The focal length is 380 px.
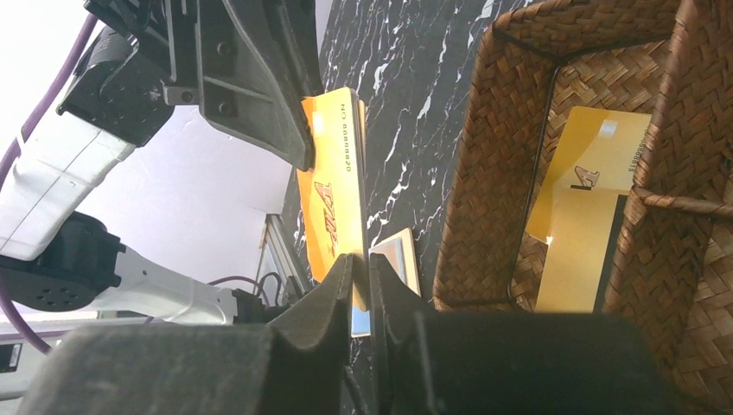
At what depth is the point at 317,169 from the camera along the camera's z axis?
0.16 metres

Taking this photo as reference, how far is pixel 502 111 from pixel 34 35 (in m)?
0.72

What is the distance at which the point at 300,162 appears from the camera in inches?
6.39

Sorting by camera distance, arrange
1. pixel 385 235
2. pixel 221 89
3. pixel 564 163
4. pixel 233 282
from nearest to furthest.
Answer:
1. pixel 221 89
2. pixel 564 163
3. pixel 385 235
4. pixel 233 282

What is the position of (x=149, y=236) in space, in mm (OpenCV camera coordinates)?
(-470, 54, 804)

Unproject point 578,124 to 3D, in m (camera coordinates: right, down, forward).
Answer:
(0.129, -0.053, 0.227)

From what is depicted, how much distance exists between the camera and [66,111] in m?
0.26

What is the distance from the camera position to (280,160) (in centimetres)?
83.9

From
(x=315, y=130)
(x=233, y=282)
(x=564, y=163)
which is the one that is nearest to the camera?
(x=315, y=130)

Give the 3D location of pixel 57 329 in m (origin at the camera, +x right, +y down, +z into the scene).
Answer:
(-0.595, 0.227, 0.711)

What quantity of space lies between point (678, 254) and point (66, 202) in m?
0.43

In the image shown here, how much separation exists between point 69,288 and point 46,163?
0.15m

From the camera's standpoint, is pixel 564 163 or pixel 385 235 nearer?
pixel 564 163

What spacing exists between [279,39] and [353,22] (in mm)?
472

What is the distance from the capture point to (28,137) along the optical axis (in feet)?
0.94

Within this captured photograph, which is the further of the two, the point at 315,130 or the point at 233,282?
the point at 233,282

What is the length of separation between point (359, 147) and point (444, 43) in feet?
1.00

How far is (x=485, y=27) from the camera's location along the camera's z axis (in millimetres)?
338

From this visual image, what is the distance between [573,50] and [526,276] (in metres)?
0.16

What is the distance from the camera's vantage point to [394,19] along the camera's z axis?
1.574ft

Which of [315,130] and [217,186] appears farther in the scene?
[217,186]

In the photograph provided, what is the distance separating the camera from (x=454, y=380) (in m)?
0.04

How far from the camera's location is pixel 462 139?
23.9 centimetres
